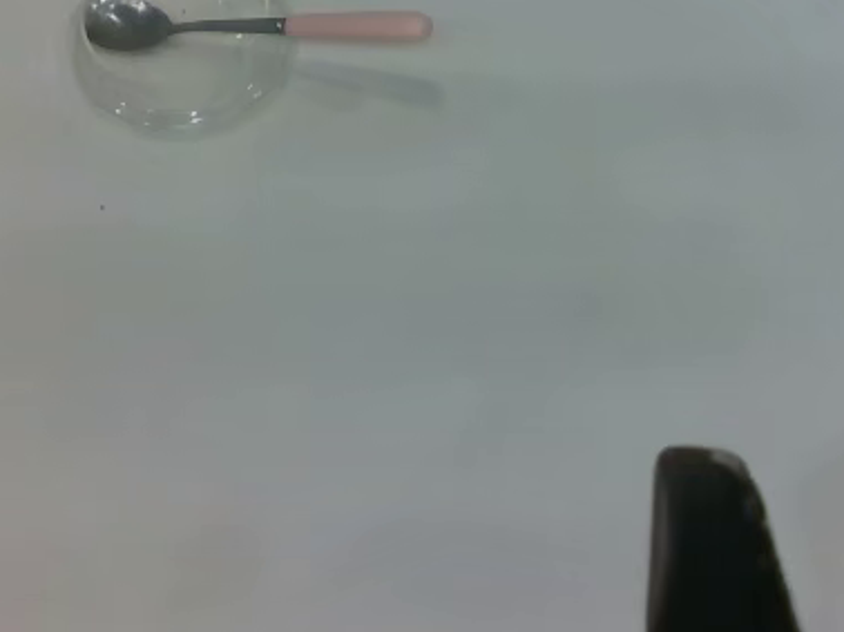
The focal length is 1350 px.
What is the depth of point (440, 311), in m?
0.493
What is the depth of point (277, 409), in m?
0.473
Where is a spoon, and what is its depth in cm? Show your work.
Location: (128, 25)
Endpoints: (85, 21), (422, 39)
Apparent span = sqrt((422 - 85)^2 + (39 - 21)^2) = 337 px
True span: about 13.4 cm
Distance = focal length * true span / apparent span = 1350 * 13.4 / 337 = 53.7 cm
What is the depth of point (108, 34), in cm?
53.9
